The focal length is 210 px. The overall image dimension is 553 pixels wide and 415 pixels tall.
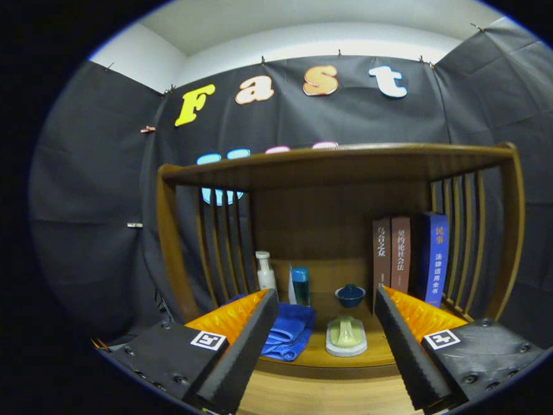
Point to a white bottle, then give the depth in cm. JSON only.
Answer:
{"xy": [265, 271], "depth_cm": 48.5}

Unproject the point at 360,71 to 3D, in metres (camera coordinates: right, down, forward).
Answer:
(0.417, -0.915, 0.869)

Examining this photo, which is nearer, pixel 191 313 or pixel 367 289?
pixel 191 313

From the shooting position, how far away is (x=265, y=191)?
62.2 cm

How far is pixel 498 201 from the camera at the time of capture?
46.1cm

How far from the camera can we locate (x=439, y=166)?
0.252 metres

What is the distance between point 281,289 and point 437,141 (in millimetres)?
1027

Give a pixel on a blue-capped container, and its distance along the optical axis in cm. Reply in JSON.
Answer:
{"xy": [299, 285], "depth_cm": 45.3}

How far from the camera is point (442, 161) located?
214 mm

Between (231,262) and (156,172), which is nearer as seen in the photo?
(231,262)

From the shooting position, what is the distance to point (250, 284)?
56.0 centimetres

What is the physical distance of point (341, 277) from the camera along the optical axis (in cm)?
53.8

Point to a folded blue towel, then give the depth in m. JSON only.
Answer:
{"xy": [291, 333], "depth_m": 0.292}

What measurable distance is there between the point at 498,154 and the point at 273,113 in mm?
1023

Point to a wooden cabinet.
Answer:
(336, 163)

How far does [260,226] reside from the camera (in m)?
0.626

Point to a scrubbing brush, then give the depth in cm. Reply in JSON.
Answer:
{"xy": [347, 336], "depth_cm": 27.4}

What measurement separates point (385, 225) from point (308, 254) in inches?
10.78

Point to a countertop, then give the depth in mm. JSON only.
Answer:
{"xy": [324, 354], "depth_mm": 274}

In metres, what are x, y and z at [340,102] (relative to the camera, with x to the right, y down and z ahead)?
(0.293, -0.624, 0.893)

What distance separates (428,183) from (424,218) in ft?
0.588

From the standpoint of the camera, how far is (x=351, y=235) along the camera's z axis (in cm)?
53.1

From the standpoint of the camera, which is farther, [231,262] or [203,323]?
[231,262]
